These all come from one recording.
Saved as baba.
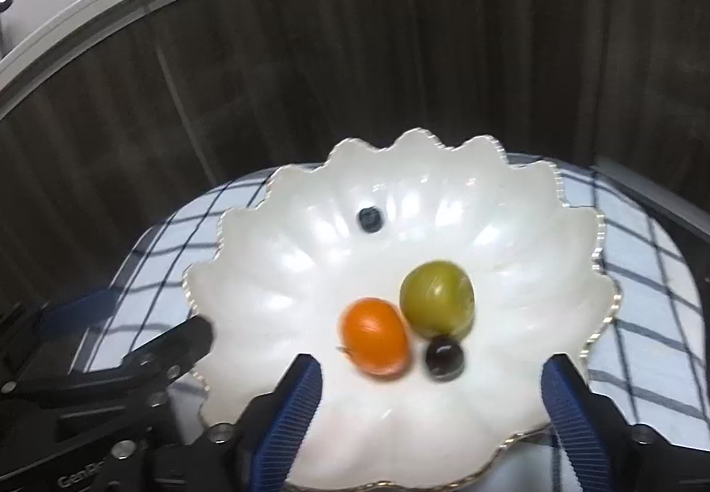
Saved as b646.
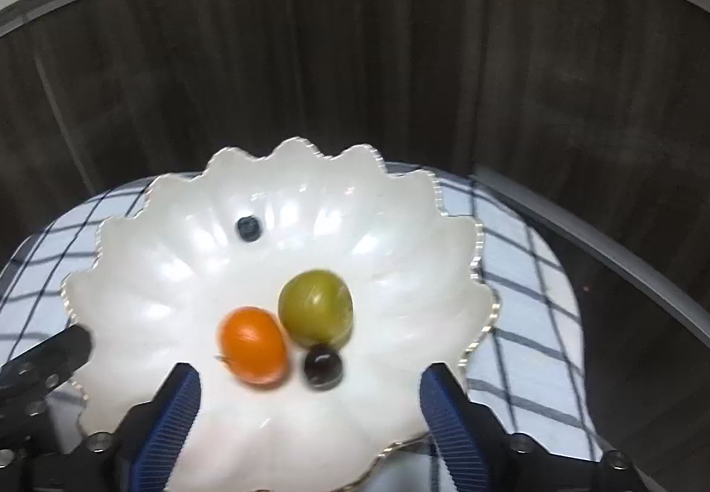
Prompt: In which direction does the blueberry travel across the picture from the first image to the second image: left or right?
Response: left

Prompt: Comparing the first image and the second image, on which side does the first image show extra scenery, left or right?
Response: left

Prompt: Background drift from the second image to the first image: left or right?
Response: right

